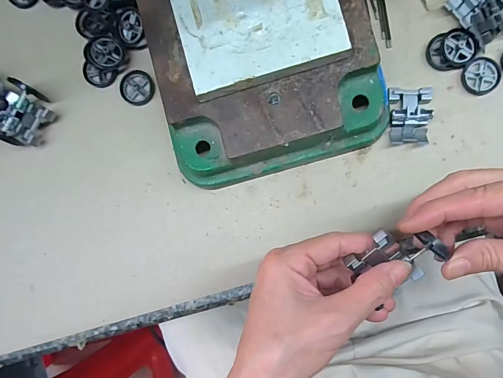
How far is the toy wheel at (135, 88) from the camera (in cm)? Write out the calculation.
Edge pixels: (137, 70), (137, 106)
Actual size ≈ 3.0 cm
Size in pixels = 106 - 70 = 36 px
Focal length ≈ 340 px
Distance from the camera = focal length × actual size / size in pixels = 340 × 3.0 / 36 = 28.3 cm
